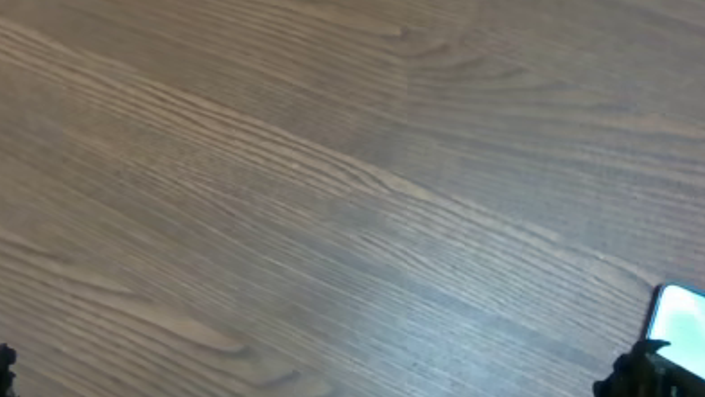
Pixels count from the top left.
Quick check: how far is the spot at pixel (427, 227) from the spot at pixel (623, 149)? [millimetres] Leave out the unit.

162

If I drew a straight line from the spot at pixel (440, 340) to the spot at pixel (368, 96), how long would it be? [millimetres] Leave out the unit.

196

Measure the straight-line distance from the spot at pixel (494, 173) to the spot at pixel (589, 60). [millimetres] Leave out the unit.

127

